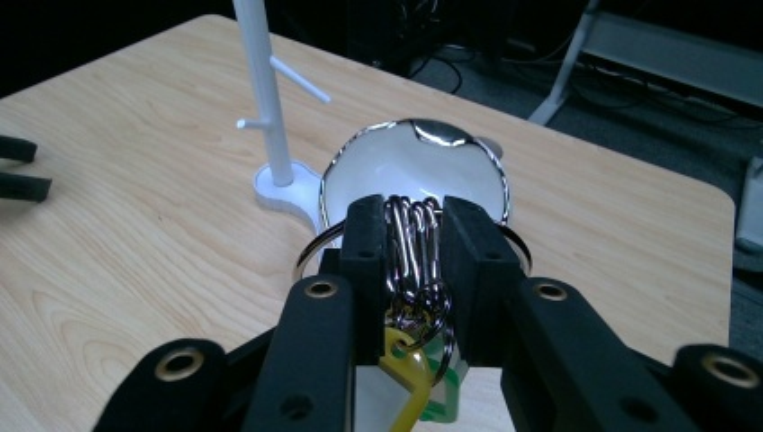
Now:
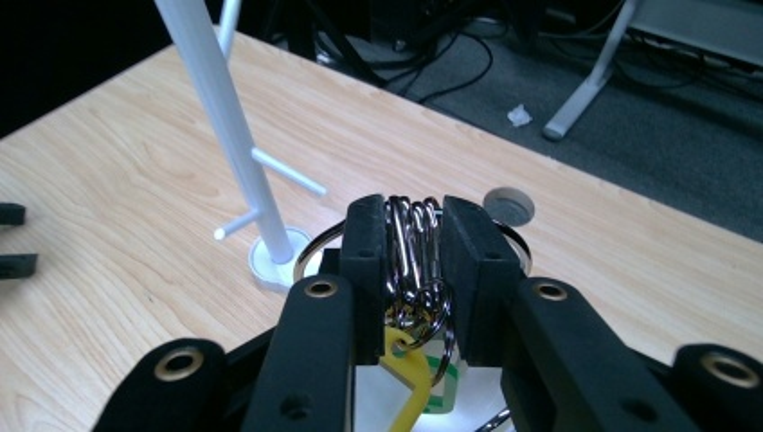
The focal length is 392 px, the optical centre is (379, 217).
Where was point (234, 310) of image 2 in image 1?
[239, 224]
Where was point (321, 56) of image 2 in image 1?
hidden
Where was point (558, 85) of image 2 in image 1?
[522, 104]
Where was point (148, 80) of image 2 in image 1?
[150, 54]
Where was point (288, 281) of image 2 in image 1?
[289, 198]
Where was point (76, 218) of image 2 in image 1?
[84, 158]
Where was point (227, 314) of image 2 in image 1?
[233, 227]
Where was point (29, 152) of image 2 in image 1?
[35, 107]
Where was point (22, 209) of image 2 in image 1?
[33, 146]
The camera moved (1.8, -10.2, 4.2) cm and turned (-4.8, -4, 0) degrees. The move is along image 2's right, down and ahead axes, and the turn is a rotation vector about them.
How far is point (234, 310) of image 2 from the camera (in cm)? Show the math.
In image 1: (239, 224)
Lens distortion: small
With the camera's turn undone = (239, 224) rotated by (4.8, 4, 0) degrees = (269, 191)
Shift in y = 191 - 310 = -119 px
Pixels from centre = 191 - 217 = -26 px
Depth = (focal length · move down - pixels from centre · move ahead) / shift = (392 · (-10.2) - (-26) · 4.2) / (-119) = (-3998.4 - (-109.2)) / (-119) = -3889.2 / (-119) = 32.7 cm
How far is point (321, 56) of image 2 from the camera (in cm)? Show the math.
In image 1: hidden, so can't triangulate
Depth by eye ≈ 160.1 cm
